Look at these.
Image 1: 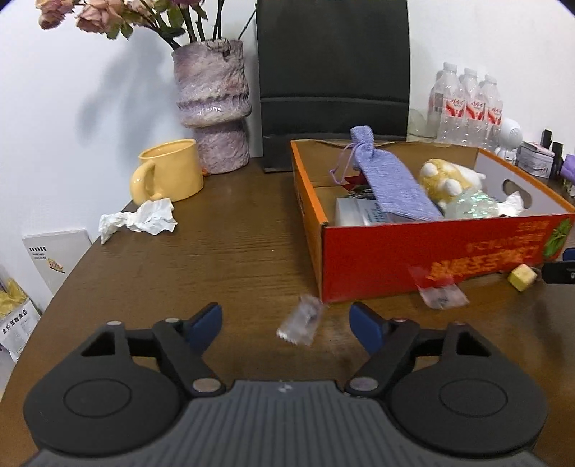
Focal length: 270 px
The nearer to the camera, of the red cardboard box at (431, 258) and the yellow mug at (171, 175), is the red cardboard box.
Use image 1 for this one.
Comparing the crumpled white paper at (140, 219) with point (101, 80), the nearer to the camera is the crumpled white paper at (140, 219).
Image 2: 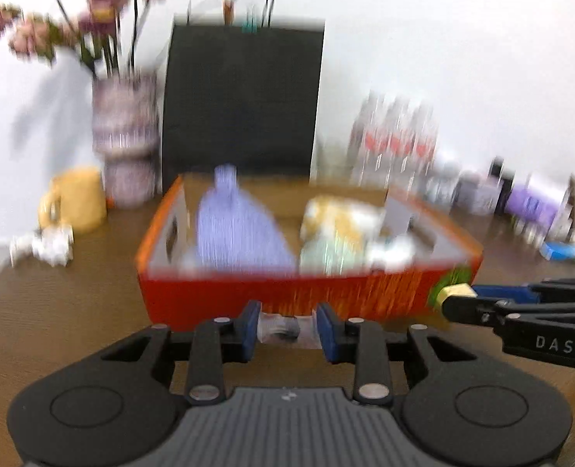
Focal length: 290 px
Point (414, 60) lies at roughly 20.5 inches from the camera.
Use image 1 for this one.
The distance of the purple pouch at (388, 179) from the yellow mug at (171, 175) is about 11.5 inches.
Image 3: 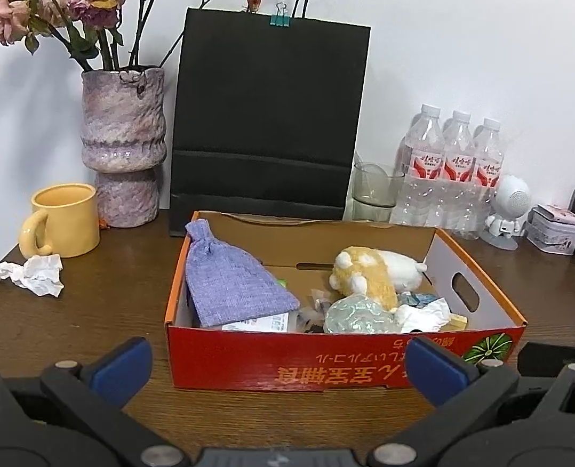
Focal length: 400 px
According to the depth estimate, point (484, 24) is 22.7 inches from the camera.
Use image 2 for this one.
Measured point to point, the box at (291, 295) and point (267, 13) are 20.9 inches apart.
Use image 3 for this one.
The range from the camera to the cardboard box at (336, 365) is 12.3 inches.
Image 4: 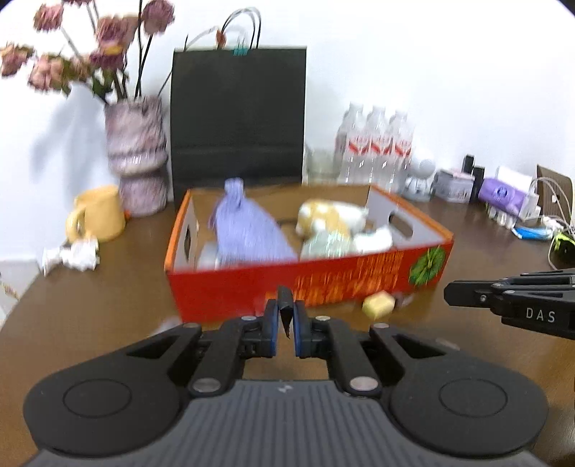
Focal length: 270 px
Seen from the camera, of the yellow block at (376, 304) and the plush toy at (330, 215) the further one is the plush toy.
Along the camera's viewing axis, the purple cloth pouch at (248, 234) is 11.3 inches out.
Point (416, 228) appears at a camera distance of 14.3 inches.
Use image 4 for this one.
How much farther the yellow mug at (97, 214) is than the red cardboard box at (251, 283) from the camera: 5.4 inches.
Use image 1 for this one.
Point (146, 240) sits 11.6 inches from the camera.
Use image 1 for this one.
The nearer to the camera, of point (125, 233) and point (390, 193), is point (390, 193).
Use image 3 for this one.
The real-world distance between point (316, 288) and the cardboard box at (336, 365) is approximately 6.9 inches.
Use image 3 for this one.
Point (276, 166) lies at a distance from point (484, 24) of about 18.1 inches.
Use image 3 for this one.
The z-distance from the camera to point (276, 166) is 21.8 inches.
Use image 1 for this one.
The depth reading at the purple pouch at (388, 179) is 8.4 inches.
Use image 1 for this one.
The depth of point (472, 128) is 18.0 inches.
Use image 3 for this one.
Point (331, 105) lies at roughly 20.5 inches from the camera.
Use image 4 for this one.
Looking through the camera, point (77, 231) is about 13.8 inches away.
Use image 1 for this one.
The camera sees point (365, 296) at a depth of 7.8 inches.
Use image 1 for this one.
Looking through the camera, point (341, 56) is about 13.8 inches away.
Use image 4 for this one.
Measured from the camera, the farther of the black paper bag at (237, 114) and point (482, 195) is point (482, 195).
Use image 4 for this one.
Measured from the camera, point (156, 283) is 12.4 inches away.
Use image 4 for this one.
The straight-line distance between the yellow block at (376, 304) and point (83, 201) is 19.5 inches.
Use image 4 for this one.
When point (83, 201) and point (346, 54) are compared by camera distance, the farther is point (346, 54).
